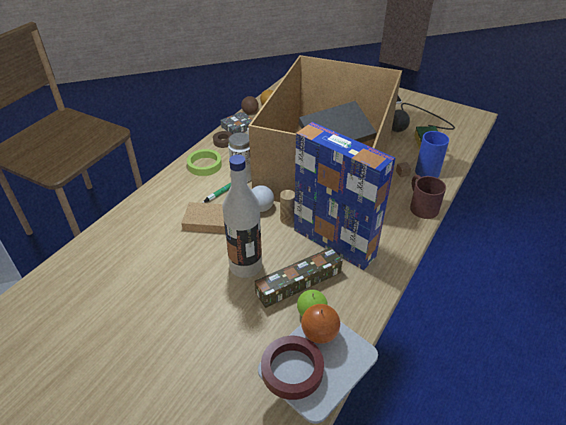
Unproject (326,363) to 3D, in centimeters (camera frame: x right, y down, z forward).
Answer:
(7.6, 26.4, 84.0)

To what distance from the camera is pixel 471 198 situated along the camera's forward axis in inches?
95.54

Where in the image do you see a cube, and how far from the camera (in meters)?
[403, 169], 1.325 meters

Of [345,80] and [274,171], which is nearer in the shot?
[274,171]

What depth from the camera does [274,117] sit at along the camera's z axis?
1303 mm

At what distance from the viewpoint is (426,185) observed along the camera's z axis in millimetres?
1236

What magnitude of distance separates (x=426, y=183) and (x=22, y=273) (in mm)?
1747

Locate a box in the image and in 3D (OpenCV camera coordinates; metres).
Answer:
(298, 277), at (0.032, 0.138, 1.025)

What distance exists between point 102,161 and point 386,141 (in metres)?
1.824

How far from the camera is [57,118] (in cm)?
212.8

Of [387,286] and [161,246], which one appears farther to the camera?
[161,246]

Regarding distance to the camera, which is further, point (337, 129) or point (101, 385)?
point (337, 129)

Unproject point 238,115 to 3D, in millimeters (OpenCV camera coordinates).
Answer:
(-143, -308, 1530)

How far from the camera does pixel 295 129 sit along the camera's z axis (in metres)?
1.515

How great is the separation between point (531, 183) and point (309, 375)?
7.060ft

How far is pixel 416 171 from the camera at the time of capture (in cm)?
135.2

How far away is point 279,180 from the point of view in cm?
121.8

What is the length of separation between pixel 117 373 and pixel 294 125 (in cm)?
91.1

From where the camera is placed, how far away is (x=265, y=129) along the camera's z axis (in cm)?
112.7

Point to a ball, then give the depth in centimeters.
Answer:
(400,121), 145.9 centimeters
